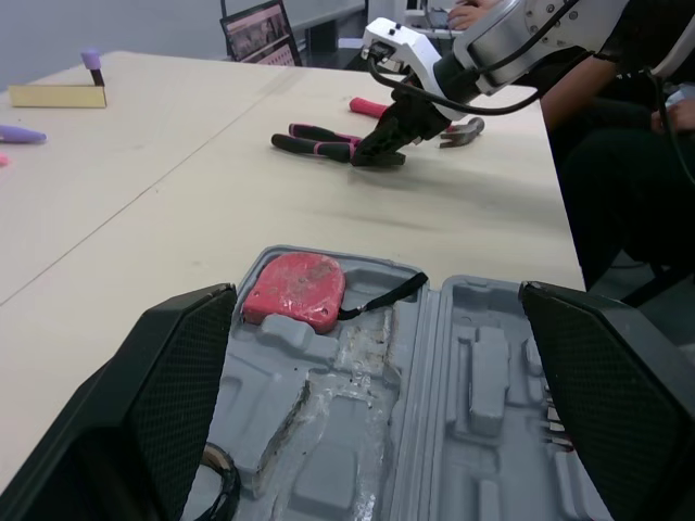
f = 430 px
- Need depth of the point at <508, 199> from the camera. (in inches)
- 16 inches
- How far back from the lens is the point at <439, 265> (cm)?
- 33 centimetres
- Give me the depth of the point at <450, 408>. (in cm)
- 21 centimetres
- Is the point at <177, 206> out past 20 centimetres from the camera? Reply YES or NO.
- YES
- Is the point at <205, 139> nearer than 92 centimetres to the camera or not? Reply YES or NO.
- YES
